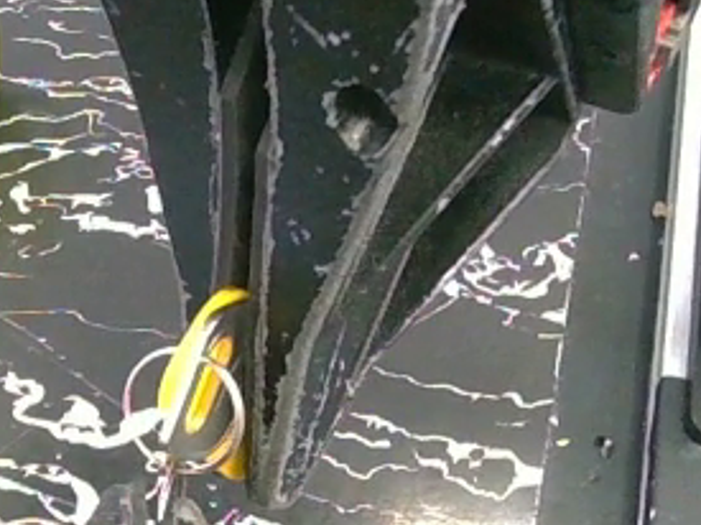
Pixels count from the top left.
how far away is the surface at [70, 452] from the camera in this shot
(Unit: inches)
16.7 inches
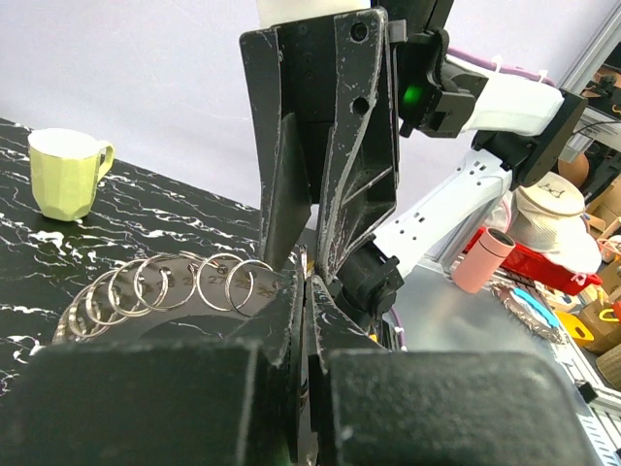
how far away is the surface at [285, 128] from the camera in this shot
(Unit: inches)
7.2 inches
